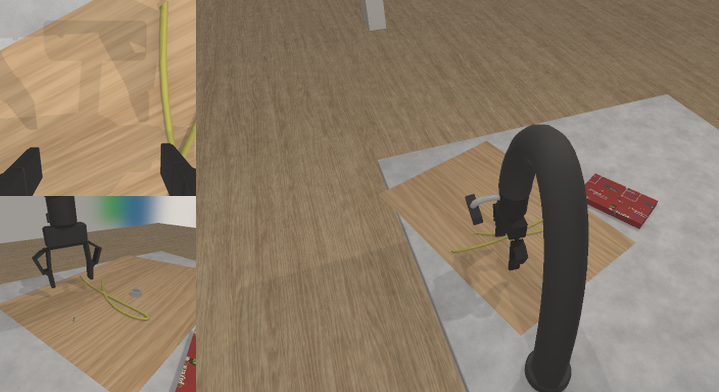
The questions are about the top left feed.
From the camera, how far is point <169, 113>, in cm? The camera is 18.0 centimeters from point <169, 113>.
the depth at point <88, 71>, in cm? Somewhere near 18.0 centimeters.
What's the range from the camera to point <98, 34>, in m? It's about 0.173 meters away.
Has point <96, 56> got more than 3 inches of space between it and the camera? Yes.
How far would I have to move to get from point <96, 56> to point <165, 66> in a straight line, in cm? Best guess: 6.1 centimeters.
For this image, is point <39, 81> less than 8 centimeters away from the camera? No.
